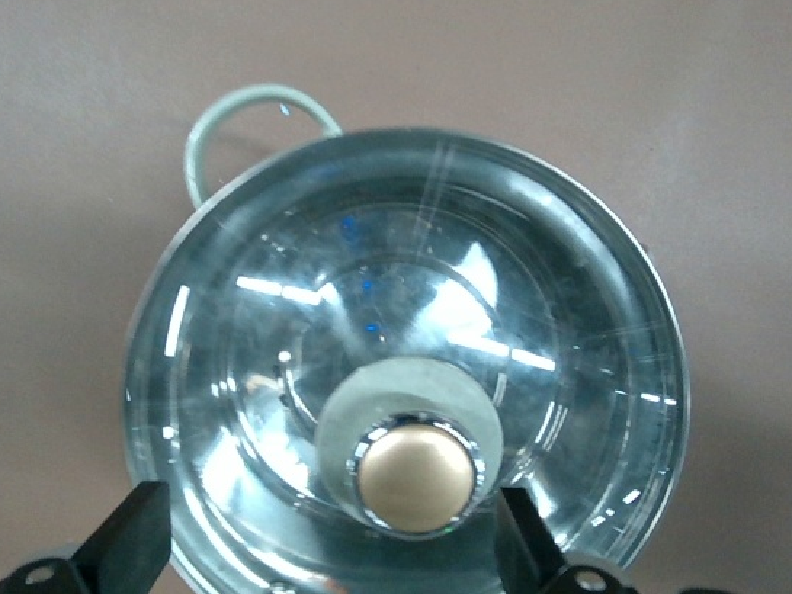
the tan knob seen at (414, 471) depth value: 18 centimeters
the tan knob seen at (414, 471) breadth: 4 centimeters
